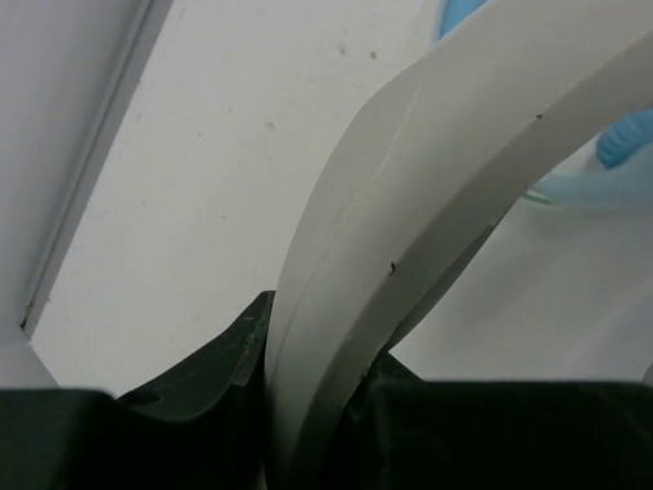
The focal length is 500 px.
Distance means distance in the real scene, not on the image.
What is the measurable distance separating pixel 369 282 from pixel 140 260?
1.668 feet

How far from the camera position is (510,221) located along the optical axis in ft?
1.13

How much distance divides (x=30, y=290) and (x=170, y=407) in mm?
739

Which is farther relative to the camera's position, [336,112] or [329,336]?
[336,112]

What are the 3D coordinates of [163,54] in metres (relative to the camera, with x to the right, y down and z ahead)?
(-0.157, -0.183, 0.484)

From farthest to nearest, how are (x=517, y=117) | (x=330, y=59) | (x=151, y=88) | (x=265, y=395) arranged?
(x=151, y=88) → (x=330, y=59) → (x=265, y=395) → (x=517, y=117)

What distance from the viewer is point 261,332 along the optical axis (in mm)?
111

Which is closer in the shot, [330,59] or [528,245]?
[528,245]

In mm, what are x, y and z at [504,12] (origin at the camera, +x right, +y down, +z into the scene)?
(27, -35, 76)

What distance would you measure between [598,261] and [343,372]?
300 millimetres

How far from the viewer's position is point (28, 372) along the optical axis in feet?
2.47

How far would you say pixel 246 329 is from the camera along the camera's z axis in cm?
11.4

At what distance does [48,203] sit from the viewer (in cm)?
62.8

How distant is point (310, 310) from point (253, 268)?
0.39 m

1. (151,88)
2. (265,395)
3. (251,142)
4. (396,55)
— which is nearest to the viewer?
(265,395)

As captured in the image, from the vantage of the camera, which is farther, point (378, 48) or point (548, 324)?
point (378, 48)

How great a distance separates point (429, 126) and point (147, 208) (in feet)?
1.62

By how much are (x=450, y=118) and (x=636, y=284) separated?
0.992ft

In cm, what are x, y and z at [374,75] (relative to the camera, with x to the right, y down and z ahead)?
(3.6, -12.8, 38.0)

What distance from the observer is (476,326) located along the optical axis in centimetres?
36.6

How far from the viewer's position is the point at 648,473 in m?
0.03

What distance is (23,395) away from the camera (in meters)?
0.03

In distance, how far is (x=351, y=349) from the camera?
75 mm
